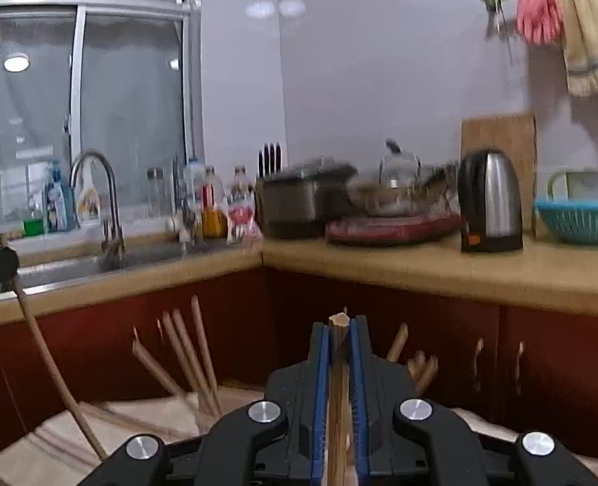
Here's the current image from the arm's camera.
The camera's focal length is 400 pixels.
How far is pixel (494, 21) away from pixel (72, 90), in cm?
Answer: Around 157.9 centimeters.
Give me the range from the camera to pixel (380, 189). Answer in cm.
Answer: Around 101.7 centimeters.
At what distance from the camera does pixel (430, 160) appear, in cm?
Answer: Around 129.9 centimeters.
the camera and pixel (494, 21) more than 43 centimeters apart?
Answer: Yep.
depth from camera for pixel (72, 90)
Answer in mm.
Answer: Around 1327 millimeters.
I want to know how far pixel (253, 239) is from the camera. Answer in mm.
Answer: Around 1350 millimeters.
